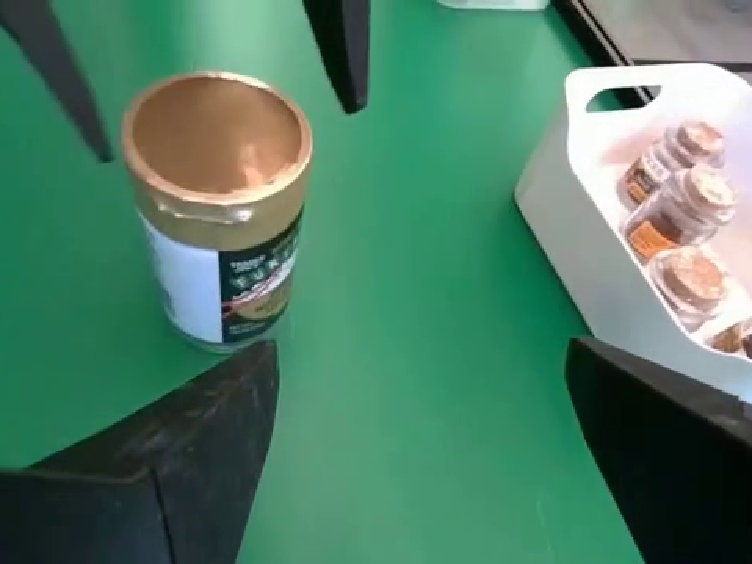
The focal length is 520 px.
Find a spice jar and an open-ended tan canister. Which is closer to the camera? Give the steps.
Spice jar: at (676, 220), depth ≈ 29.2 cm
Open-ended tan canister: at (216, 133), depth ≈ 15.9 cm
Depths: 15.9 < 29.2
Closer to the camera: open-ended tan canister
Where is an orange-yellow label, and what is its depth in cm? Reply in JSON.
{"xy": [647, 242], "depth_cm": 30.7}
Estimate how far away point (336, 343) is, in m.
0.250
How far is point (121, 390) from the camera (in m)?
0.217
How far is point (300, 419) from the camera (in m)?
0.227
